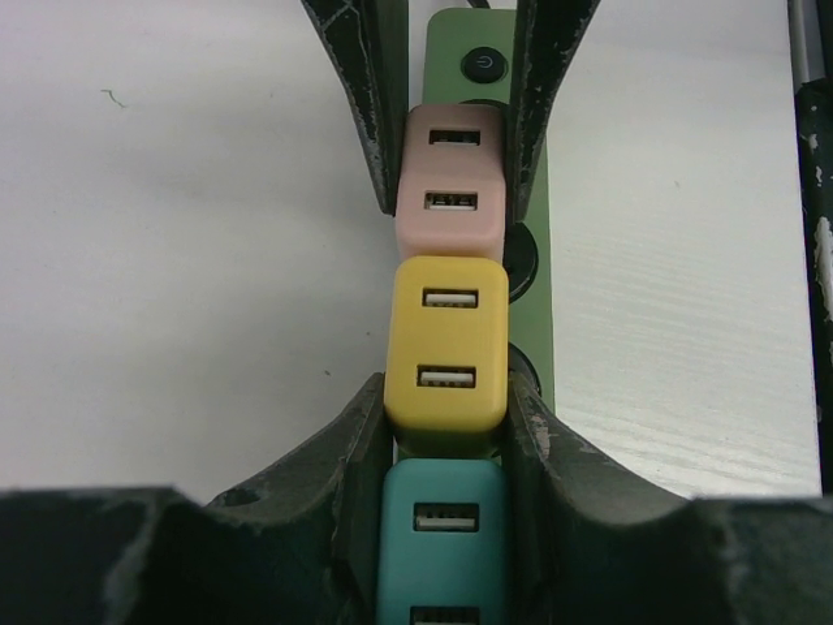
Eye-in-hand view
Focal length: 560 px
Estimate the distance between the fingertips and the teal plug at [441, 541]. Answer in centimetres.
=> The teal plug at [441, 541] is 5.2 centimetres away.
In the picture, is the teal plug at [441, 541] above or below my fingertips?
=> In the picture, the teal plug at [441, 541] is below the fingertips.
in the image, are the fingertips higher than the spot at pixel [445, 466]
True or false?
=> True.
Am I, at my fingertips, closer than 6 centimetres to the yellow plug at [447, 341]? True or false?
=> true
